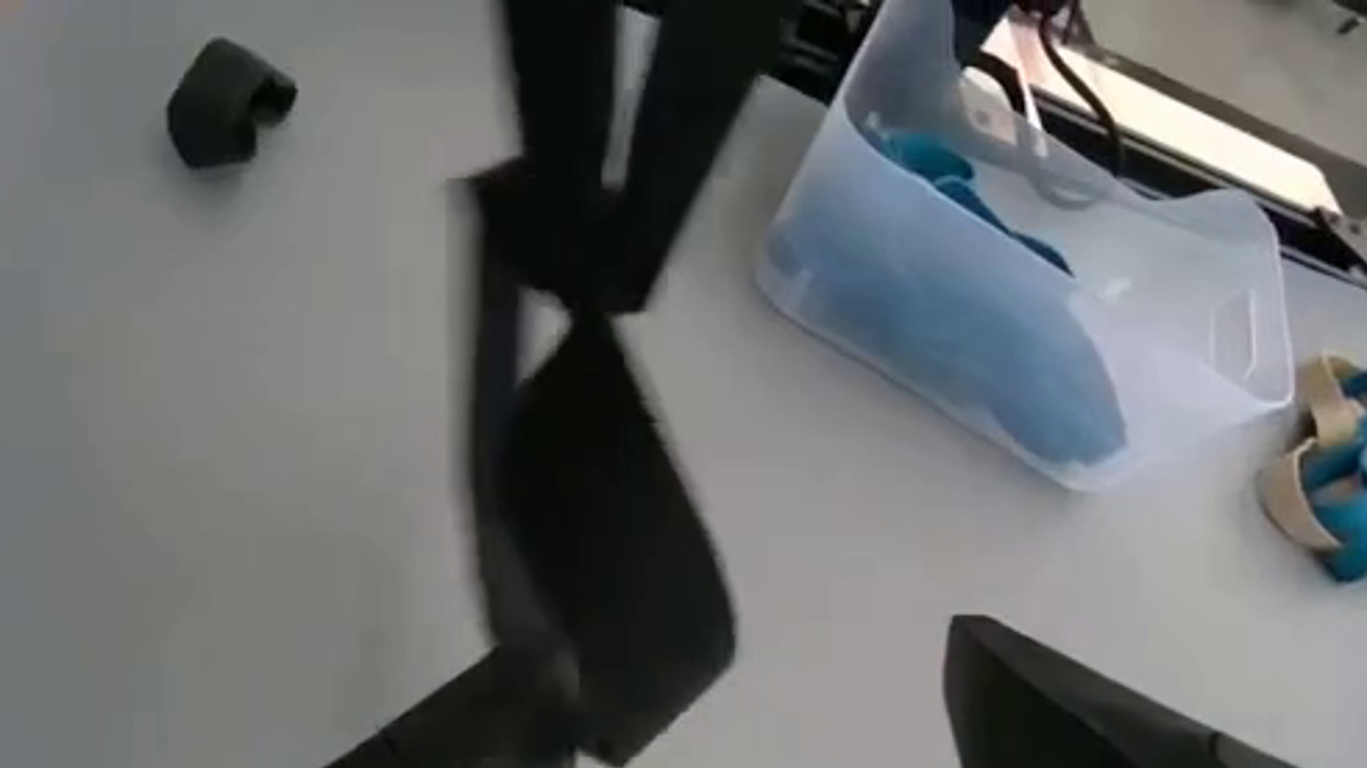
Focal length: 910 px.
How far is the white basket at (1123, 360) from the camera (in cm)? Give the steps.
True span ≈ 17.7 cm
Opposite edges: (822, 131), (1273, 408)
Span in the image = √((1273 - 822)² + (408 - 131)²) = 529 px
Distance = focal length × true span / span in the image = 910 × 17.7 / 529 = 30.4 cm
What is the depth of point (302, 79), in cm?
31.7
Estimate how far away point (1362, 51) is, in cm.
384.5
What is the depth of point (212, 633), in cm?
21.8
